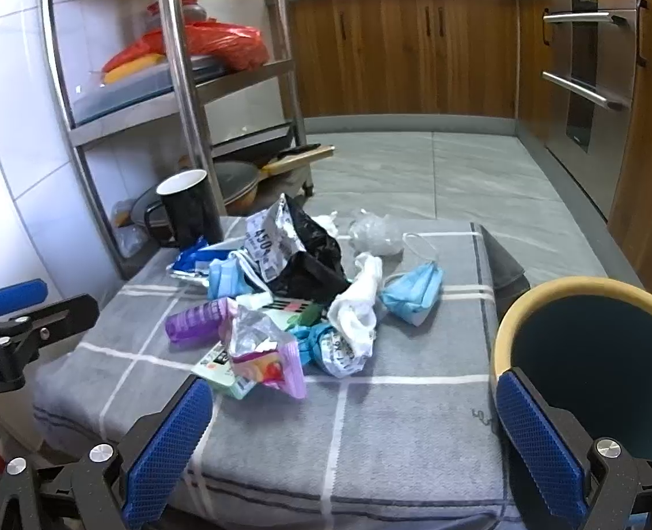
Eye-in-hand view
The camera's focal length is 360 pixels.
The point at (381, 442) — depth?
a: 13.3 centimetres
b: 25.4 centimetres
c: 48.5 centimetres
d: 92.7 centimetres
b
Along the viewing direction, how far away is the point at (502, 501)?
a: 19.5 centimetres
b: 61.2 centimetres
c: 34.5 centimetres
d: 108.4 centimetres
a
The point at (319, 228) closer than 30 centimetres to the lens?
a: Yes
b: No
b
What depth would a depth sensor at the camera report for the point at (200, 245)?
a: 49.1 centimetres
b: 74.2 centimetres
a
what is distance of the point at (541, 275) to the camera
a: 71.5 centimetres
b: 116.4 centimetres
a
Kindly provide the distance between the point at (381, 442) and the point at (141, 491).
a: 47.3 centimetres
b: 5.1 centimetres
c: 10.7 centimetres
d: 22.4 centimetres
d
